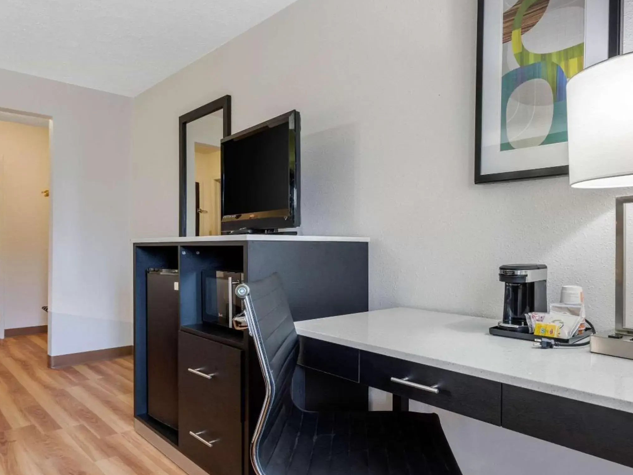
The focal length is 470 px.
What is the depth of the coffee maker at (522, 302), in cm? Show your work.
Edges: (523, 263), (523, 332)
True size ≈ 20.5 cm
Apparent size = 332 - 263 = 69 px
Depth = focal length · true size / apparent size = 470 · 20.5 / 69 = 139.6 cm
